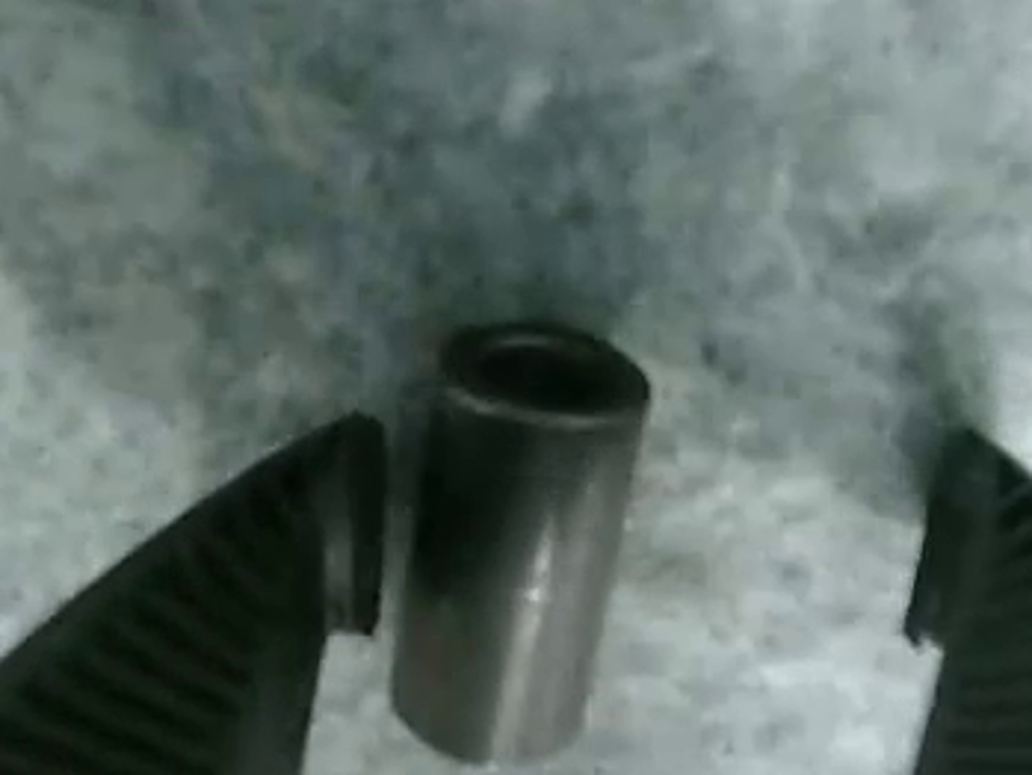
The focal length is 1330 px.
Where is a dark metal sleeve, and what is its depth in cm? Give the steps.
Position in the image: (518, 536)
Endpoints: (463, 757), (550, 322)
Size in pixels = sqrt((550 - 463)^2 + (757 - 322)^2) = 444 px
True size ≈ 4.0 cm
Distance = focal length * true size / size in pixels = 1330 * 4.0 / 444 = 12.0 cm
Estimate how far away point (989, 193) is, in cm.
11.4
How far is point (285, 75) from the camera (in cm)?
11.3
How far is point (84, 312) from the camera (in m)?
0.12
